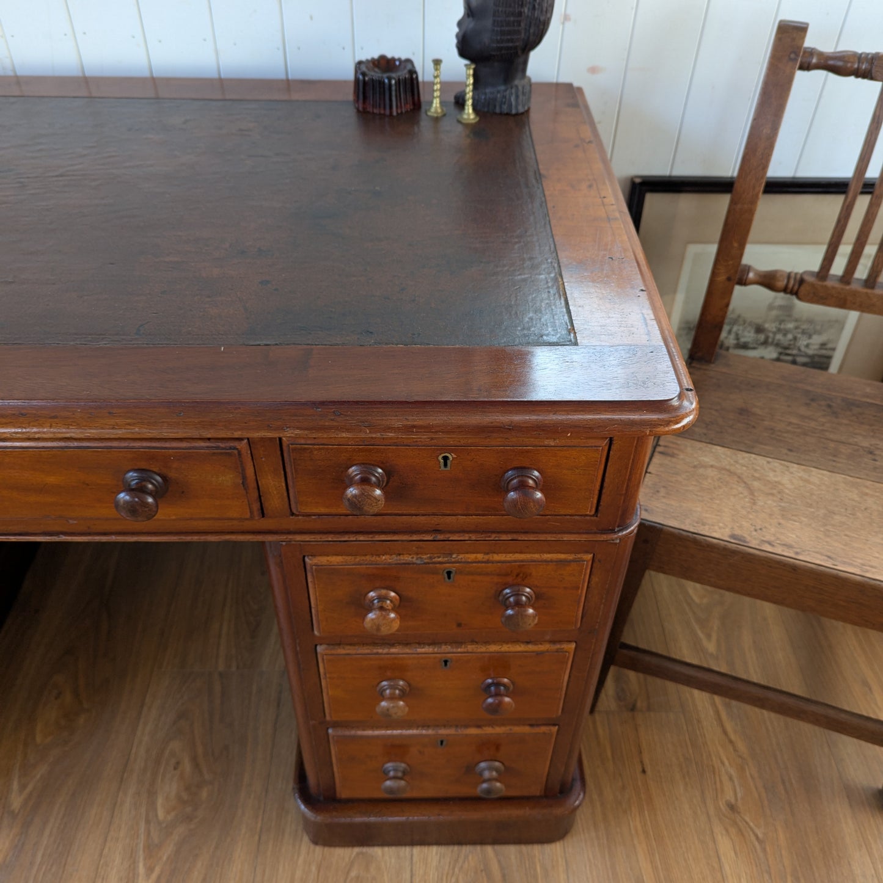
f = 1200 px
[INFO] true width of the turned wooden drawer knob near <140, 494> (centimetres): 4.2
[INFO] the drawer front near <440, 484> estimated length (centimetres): 30.6
